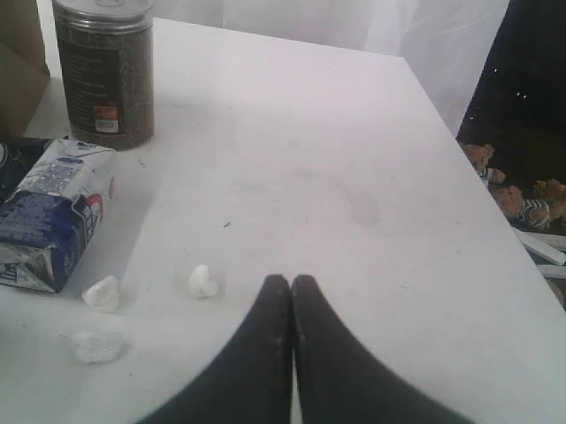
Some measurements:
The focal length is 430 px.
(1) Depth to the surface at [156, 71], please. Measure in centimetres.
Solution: Around 52.7 cm
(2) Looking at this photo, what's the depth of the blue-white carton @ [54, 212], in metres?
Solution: Around 0.260 m
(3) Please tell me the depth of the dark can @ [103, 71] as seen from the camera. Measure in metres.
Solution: Around 0.345 m
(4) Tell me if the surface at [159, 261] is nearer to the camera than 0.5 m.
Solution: Yes
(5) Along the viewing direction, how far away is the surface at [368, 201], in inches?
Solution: Around 15.7 in
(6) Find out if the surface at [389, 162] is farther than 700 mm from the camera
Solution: No
